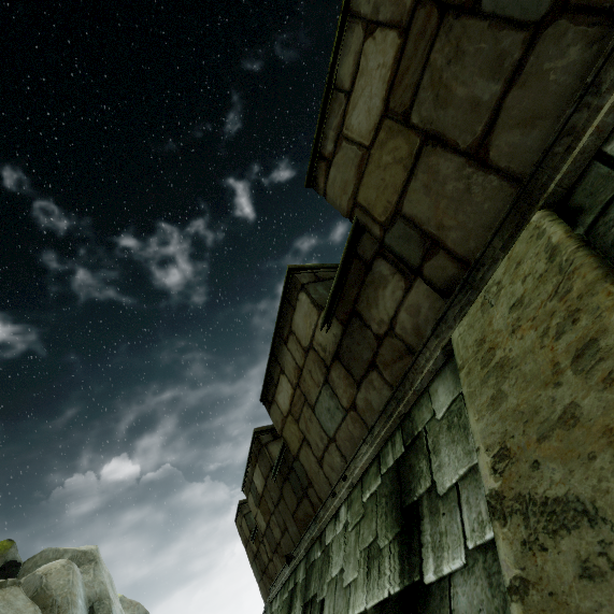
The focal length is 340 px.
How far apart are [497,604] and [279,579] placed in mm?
6926

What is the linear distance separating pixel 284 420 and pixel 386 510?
2738mm

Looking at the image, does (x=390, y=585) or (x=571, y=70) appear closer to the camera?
(x=571, y=70)

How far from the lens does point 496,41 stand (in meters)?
1.62

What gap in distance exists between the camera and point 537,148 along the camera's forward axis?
1567 millimetres

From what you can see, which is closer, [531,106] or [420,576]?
[531,106]

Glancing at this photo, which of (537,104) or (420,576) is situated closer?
(537,104)

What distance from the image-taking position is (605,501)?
0.84 metres

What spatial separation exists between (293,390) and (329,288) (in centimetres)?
151

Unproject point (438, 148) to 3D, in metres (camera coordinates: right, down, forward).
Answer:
(0.77, -0.93, 2.00)

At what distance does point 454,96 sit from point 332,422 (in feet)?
10.1

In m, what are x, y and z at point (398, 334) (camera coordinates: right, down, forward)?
(0.69, 0.21, 2.59)

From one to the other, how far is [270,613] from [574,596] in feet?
24.4

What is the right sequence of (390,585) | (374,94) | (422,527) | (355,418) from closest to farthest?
(422,527), (390,585), (374,94), (355,418)

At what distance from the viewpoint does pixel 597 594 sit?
80 centimetres

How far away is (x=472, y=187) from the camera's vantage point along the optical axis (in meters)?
1.87

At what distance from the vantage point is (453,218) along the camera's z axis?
6.58ft

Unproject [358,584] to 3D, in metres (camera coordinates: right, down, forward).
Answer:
(0.37, 2.01, 2.53)

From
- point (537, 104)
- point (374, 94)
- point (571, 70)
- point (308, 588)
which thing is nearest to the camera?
point (571, 70)

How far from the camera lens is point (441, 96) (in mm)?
1912

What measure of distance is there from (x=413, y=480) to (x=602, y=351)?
1.44 meters

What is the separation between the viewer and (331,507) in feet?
12.1

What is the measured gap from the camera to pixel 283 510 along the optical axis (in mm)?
5708
